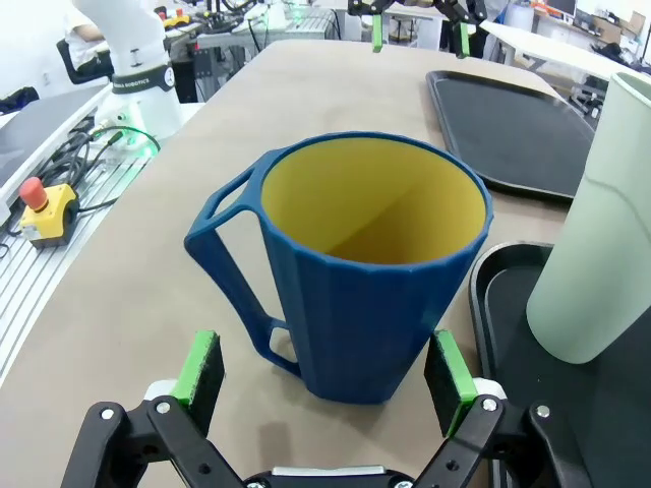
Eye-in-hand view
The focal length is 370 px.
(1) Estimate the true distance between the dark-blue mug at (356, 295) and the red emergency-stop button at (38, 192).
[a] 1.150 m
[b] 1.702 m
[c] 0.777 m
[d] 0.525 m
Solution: [d]
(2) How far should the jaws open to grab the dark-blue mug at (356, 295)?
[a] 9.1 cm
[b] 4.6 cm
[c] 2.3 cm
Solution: [a]
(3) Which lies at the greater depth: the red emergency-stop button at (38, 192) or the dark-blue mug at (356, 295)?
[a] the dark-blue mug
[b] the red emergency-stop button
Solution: [b]
